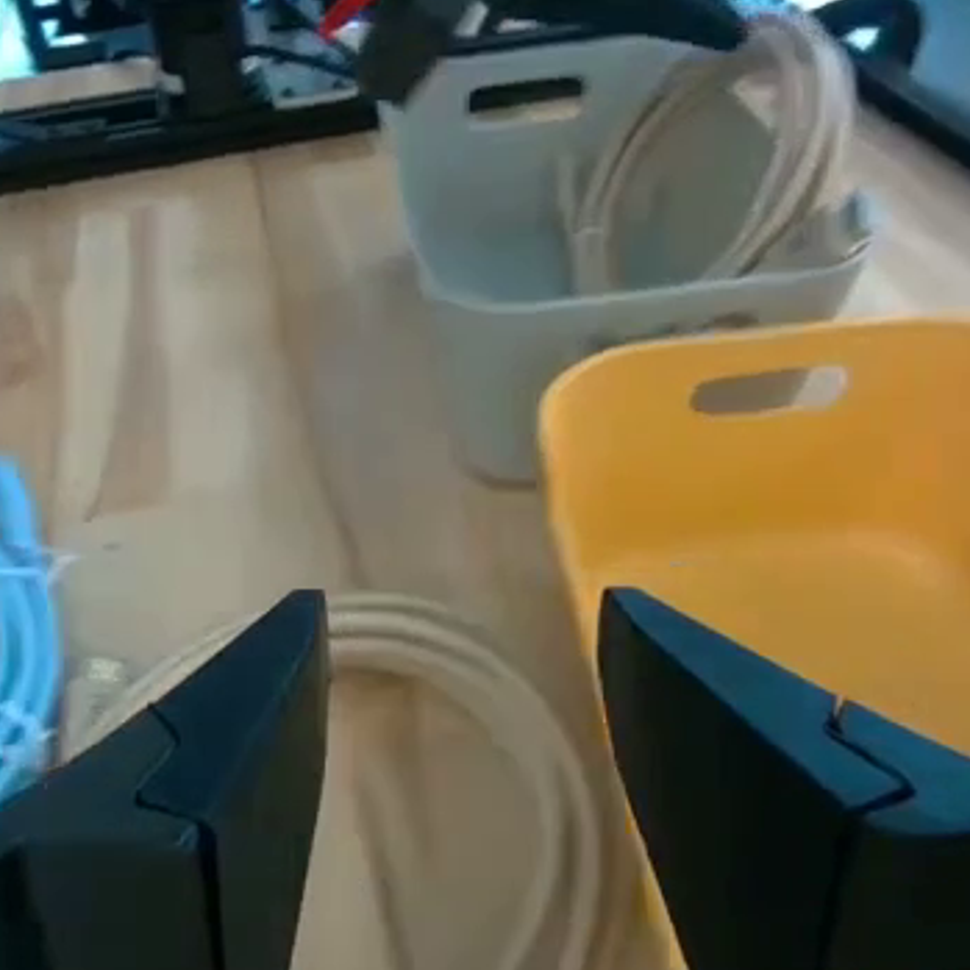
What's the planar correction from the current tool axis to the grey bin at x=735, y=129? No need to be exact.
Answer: The gripper should go 11 cm to the right and 6 cm up.
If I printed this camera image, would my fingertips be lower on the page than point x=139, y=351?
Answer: Yes.
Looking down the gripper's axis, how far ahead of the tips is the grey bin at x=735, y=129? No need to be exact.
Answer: About 26 cm.
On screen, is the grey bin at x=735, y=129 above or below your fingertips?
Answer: In the picture, the grey bin at x=735, y=129 is above the fingertips.
